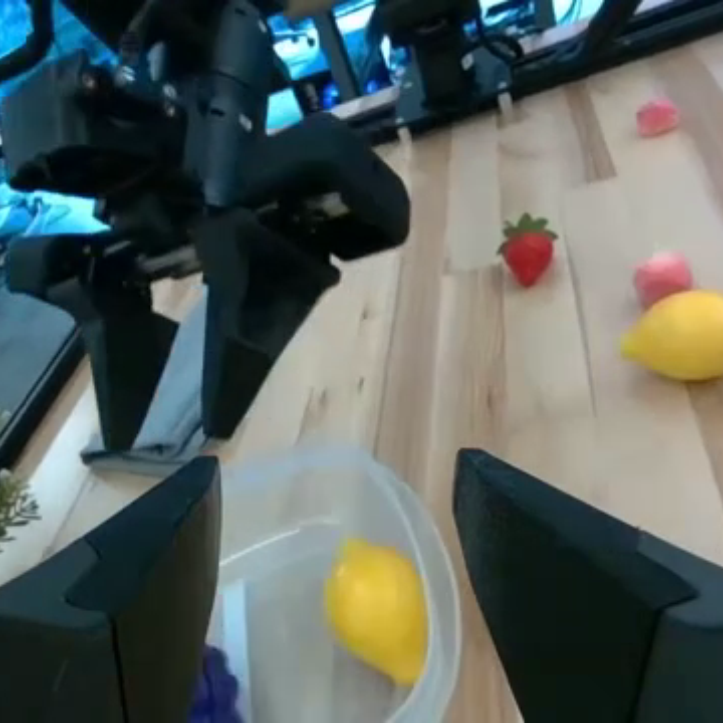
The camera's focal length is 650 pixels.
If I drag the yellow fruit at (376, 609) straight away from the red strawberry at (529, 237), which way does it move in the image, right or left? Left.
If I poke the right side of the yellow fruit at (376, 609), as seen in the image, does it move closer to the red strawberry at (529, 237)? No.
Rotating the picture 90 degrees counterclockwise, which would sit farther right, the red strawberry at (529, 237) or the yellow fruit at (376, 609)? The yellow fruit.
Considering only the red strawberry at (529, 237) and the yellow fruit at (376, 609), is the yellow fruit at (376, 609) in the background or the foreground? The foreground.
